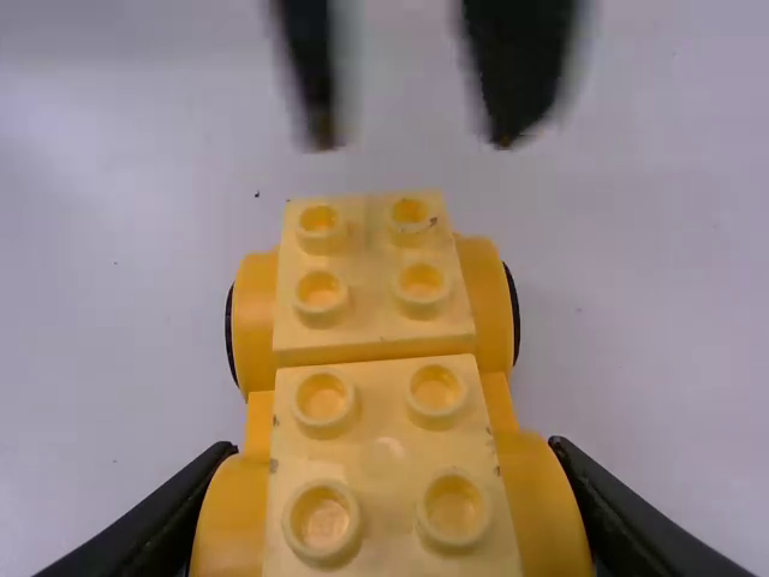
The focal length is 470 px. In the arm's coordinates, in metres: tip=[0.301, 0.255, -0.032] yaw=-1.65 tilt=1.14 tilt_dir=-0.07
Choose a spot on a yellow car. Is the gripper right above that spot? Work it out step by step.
Yellow car: at (381, 462)
Going straight down, the gripper lands at: (389, 466)
Offset right in the picture: about 0.000 m
Offset up in the picture: about -0.011 m
Picture right, in the arm's axes = (cos(yaw), sin(yaw)) = (cos(-1.65), sin(-1.65)) = (-0.079, -0.997)
Picture up, in the arm's axes = (-sin(yaw), cos(yaw)) = (0.997, -0.079)
Move = offset right * picture right + offset up * picture up = 0.000 * (-0.079, -0.997) + (-0.011) * (0.997, -0.079) = (-0.011, 0.001) m
New position = tip + move = (0.301, 0.255) + (-0.011, 0.001) = (0.290, 0.256) m
Distance to move = sqrt((-0.011)^2 + 0.001^2) = 0.011 m
Lined up (within 0.02 m)? 0.011 < 0.02, so yes
